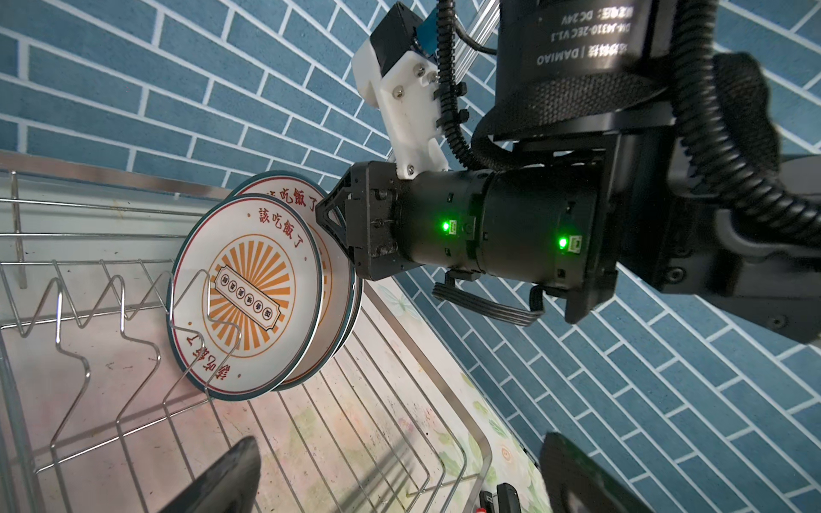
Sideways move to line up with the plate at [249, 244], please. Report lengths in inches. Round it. left by 6
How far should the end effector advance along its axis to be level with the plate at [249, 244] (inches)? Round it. 8
